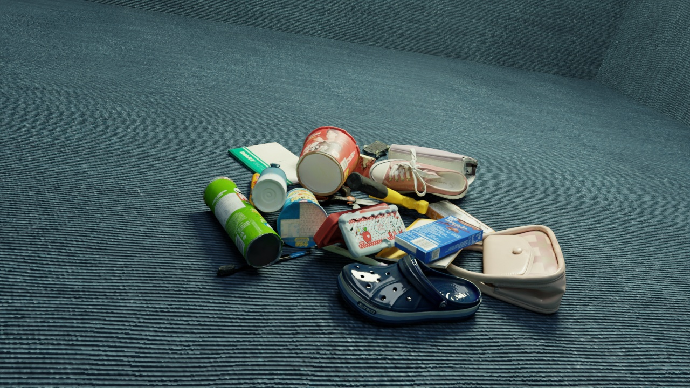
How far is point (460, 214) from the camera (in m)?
1.106
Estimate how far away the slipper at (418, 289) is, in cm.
82.1
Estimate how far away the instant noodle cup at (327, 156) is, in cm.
110.1
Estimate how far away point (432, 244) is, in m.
0.989
